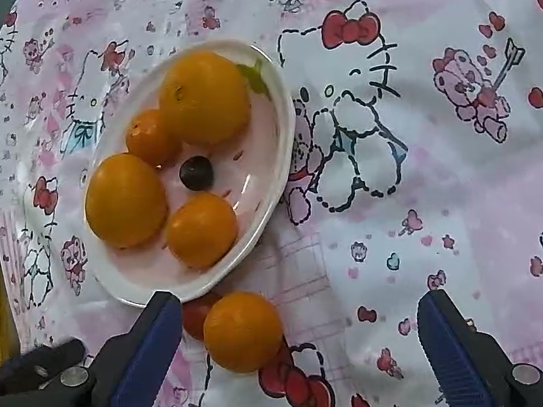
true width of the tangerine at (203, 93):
58 millimeters
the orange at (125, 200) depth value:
240 millimeters
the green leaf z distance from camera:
258 millimeters
